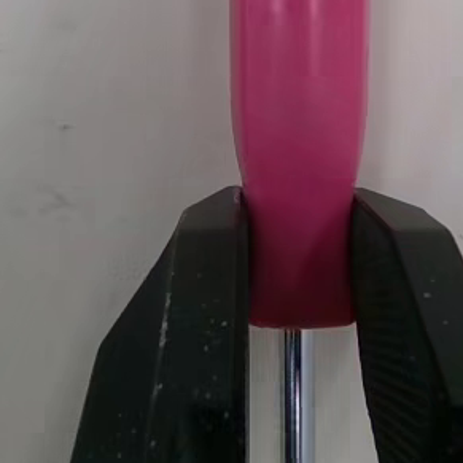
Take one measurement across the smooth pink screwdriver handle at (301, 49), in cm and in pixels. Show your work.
True size ≈ 1.9 cm
Opposite edges: (233, 49), (366, 49)
Size in the image = 366 - 233 = 133 px
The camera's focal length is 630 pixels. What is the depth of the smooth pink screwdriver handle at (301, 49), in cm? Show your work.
Distance = focal length × true size / size in the image = 630 × 1.9 / 133 = 9.0 cm
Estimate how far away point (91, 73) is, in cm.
11.1
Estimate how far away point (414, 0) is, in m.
0.109
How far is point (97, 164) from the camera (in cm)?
11.2
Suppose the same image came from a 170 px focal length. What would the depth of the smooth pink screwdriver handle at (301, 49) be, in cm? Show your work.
Distance = focal length × true size / size in the image = 170 × 1.9 / 133 = 2.4 cm
